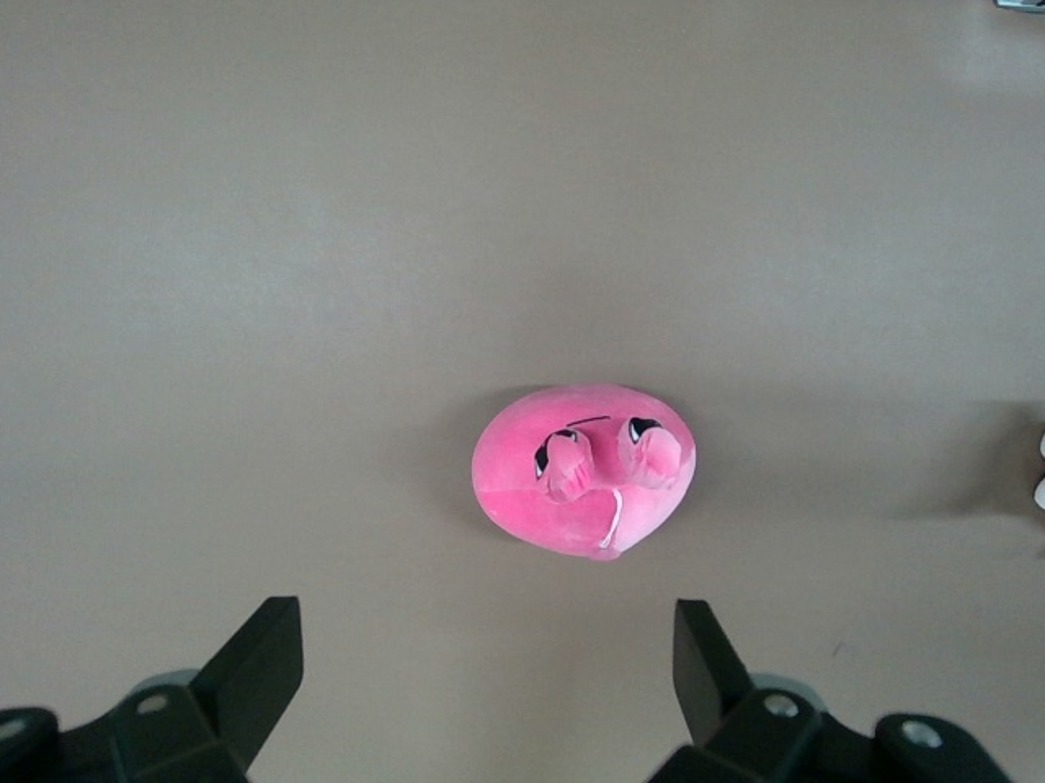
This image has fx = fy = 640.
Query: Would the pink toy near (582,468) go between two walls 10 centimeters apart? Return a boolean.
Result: False
